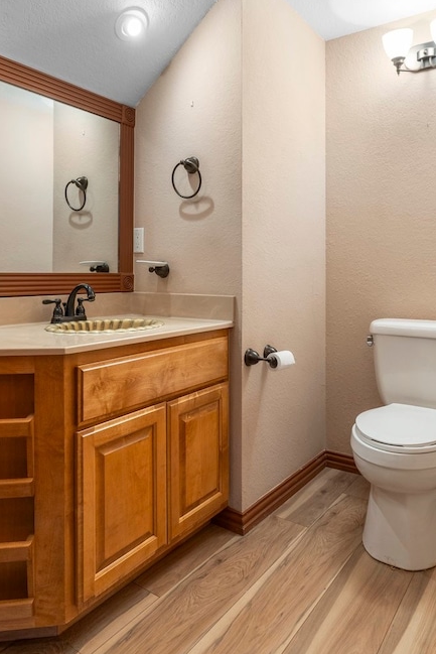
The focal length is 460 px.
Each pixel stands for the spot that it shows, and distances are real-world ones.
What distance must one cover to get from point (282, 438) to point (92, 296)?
1037mm

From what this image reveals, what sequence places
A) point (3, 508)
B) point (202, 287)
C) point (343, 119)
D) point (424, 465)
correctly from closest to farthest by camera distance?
point (3, 508), point (424, 465), point (202, 287), point (343, 119)

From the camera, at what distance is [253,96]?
1.76 metres

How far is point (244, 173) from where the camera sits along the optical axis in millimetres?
1743

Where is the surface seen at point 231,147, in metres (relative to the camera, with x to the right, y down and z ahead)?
(0.05, -0.70, 1.75)

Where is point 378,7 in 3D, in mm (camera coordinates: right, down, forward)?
(738, -1471, 1990)

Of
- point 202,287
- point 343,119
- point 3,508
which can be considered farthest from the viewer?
point 343,119

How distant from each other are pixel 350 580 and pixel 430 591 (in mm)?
246

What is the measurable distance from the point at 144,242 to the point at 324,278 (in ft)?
3.15

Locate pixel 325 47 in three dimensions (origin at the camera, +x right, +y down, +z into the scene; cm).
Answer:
(57, -147, 230)

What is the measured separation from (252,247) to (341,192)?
81 centimetres

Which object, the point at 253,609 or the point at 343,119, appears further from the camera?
the point at 343,119

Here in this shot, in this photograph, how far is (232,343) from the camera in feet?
6.10

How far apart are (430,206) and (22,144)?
179cm

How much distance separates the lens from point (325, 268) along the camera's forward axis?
2.43m

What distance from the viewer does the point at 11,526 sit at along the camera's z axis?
4.33ft

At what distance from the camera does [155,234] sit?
207 cm

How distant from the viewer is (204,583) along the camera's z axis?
1634 mm

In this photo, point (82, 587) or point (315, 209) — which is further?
point (315, 209)

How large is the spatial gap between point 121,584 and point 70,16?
196 centimetres

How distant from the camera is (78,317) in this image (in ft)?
5.94

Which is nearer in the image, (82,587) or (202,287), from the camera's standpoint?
(82,587)

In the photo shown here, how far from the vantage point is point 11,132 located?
1714 millimetres
